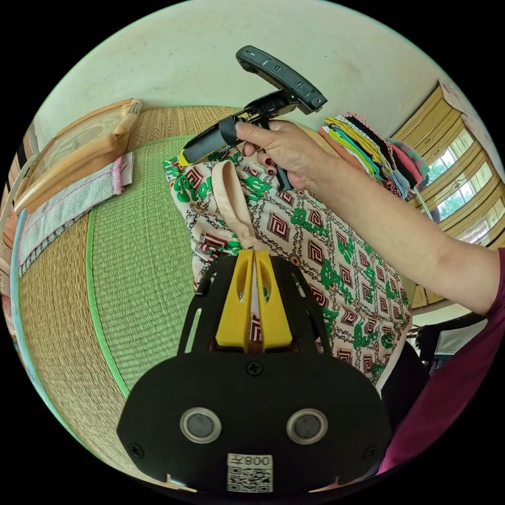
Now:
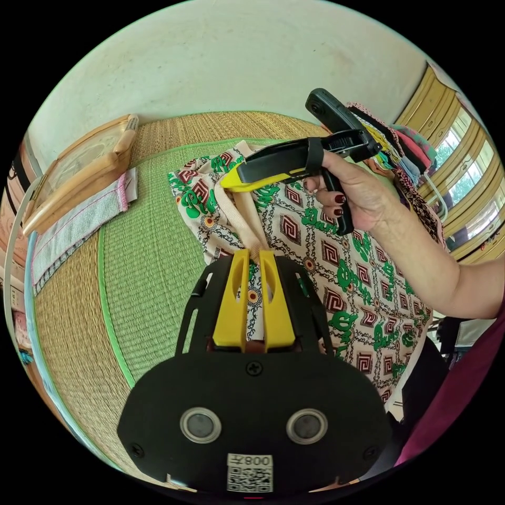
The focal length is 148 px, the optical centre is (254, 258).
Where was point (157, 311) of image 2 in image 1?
[144, 297]
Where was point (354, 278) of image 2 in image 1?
[337, 278]
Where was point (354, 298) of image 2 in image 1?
[336, 296]
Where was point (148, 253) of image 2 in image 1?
[139, 238]
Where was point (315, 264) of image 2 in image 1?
[300, 261]
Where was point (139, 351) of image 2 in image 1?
[124, 337]
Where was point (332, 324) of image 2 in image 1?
hidden
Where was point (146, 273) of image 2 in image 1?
[135, 258]
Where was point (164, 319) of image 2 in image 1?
[151, 305]
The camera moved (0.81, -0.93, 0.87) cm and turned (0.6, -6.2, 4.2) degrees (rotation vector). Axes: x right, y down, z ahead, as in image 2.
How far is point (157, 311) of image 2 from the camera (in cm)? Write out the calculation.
In image 1: (144, 297)
Lens distortion: too large to triangulate
Depth: about 18.5 cm
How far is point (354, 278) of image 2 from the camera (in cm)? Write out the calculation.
In image 1: (337, 278)
Lens distortion: too large to triangulate
Depth: about 27.3 cm
